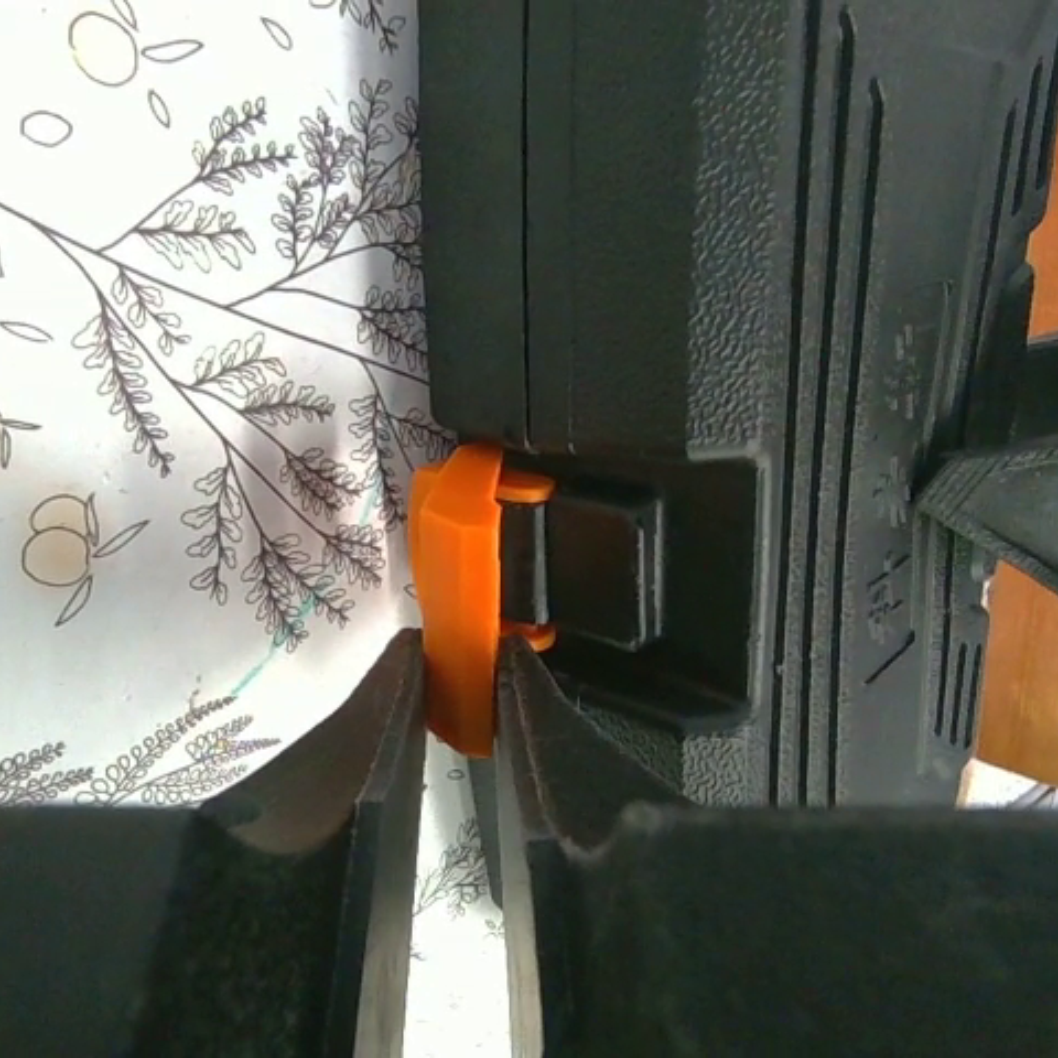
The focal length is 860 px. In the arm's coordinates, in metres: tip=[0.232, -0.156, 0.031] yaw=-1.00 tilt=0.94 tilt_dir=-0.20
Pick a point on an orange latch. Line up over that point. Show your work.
Orange latch: pixel (457, 516)
Going straight down, the gripper lands at: (377, 615)
Offset right in the picture ≈ -0.008 m (measured in the arm's xy plane; from this camera angle, the point appears right of the landing spot)
Offset up in the picture ≈ 0.026 m
Picture right, in the arm's axes = (cos(yaw), sin(yaw)) = (cos(-1.00), sin(-1.00)) = (0.540, -0.841)
Picture up, in the arm's axes = (-sin(yaw), cos(yaw)) = (0.841, 0.540)
Move = offset right · picture right + offset up · picture up = -0.008 · (0.540, -0.841) + 0.026 · (0.841, 0.540) = (0.018, 0.021) m
Goal = tip + move = (0.232, -0.156) + (0.018, 0.021) = (0.250, -0.135) m
Distance to move = √(0.018² + 0.021²) = 0.028 m
Lined up before the move (within 0.02 m)? 0.028 ≥ 0.02, so no
